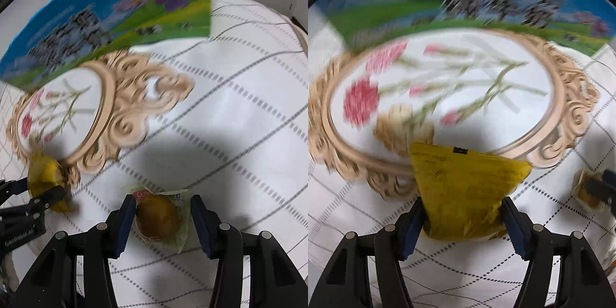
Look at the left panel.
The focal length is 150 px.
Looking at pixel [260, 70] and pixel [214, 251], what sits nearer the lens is pixel [214, 251].
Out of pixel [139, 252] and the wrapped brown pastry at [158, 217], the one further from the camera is pixel [139, 252].
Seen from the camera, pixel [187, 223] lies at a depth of 12 centimetres.
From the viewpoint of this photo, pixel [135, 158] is 14 centimetres away.
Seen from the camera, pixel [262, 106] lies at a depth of 9 centimetres.
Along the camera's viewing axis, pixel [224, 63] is 11 centimetres out.
